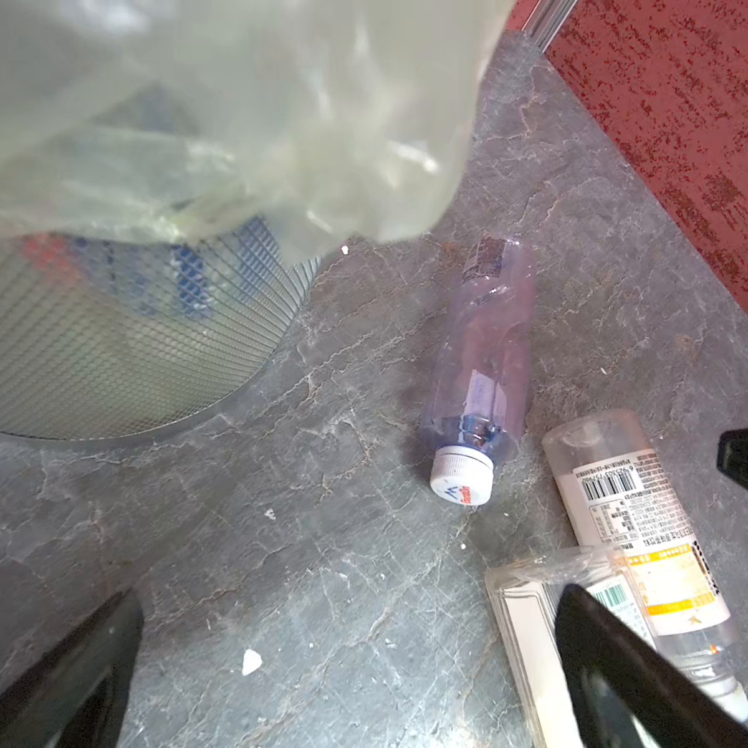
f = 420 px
> Hauling the purple-tinted bottle at column 475, row 409 over to the white-labelled bottle at column 624, row 510, which side of the purple-tinted bottle at column 475, row 409 is the leading side, left or right?
[A] right
[B] left
A
> A person stands opposite the camera, facing it. Is 'reach left from the purple-tinted bottle at column 475, row 409' the right advice for getting the white-labelled bottle at column 624, row 510?
[A] yes
[B] no
A
